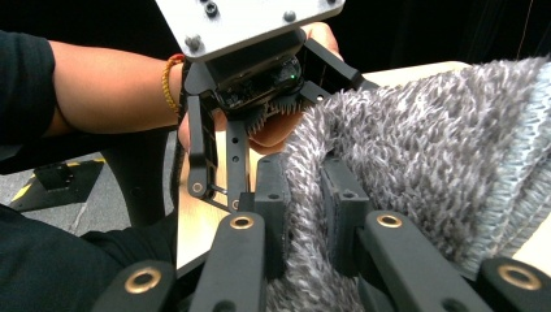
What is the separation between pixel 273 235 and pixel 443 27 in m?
1.473

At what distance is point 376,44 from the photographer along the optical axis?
1178mm

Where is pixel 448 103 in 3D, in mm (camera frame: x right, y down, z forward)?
(53, -16, 85)

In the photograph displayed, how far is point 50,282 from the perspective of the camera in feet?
0.734

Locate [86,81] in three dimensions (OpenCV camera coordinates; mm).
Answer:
(-197, -78, 292)

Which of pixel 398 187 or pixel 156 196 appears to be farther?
pixel 156 196

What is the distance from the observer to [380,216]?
7.0cm

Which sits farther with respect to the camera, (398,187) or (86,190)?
(86,190)

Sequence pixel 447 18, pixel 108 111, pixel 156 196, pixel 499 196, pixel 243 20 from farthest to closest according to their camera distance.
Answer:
pixel 447 18
pixel 156 196
pixel 108 111
pixel 243 20
pixel 499 196

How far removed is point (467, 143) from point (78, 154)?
0.425 meters

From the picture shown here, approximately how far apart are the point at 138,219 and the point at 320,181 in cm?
48.5

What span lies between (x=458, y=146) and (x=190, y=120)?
0.121 m

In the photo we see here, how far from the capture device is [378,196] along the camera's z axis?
0.095 meters

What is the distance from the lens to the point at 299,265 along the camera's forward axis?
0.263 feet

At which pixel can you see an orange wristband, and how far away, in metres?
(166,79), 0.272 metres

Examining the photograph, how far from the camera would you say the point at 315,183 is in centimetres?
8.8

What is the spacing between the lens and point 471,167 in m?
0.081

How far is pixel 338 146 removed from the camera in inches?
3.93
